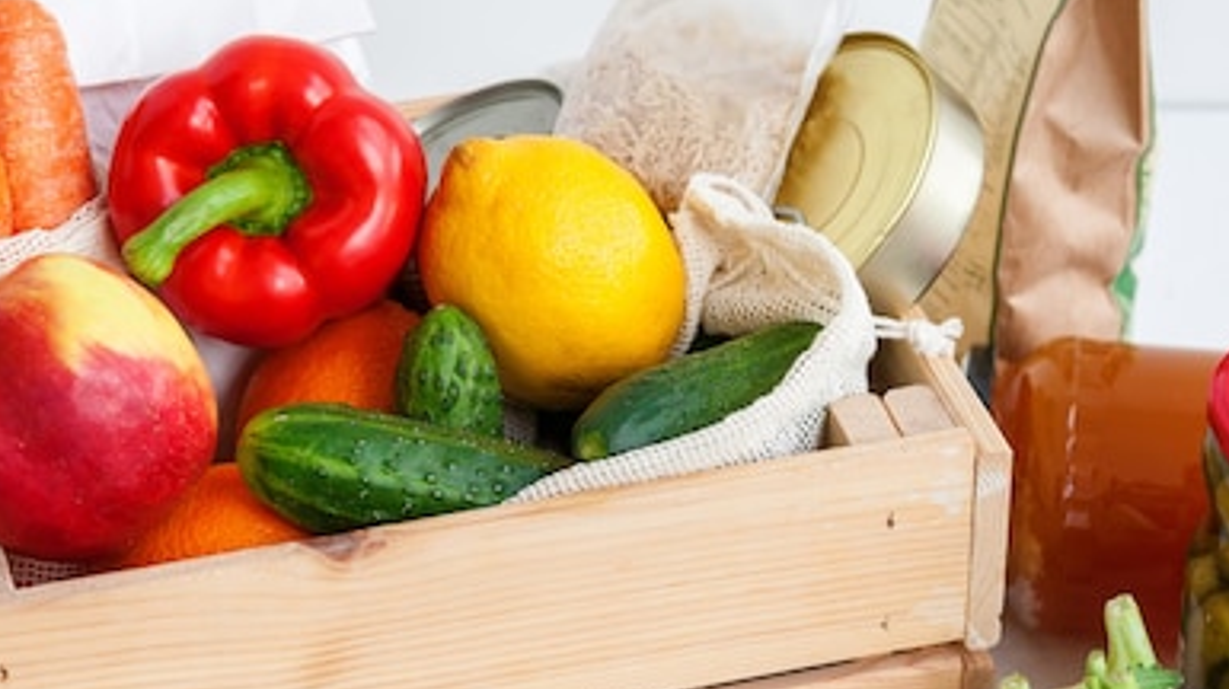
the cucumber seen at (378, 467) breadth	3 centimetres
the cucumber seen at (378, 467) longest dimension	9 centimetres
less depth (the brown paper bag seen at (1042, 87) vs the cucumber seen at (378, 467))	the cucumber
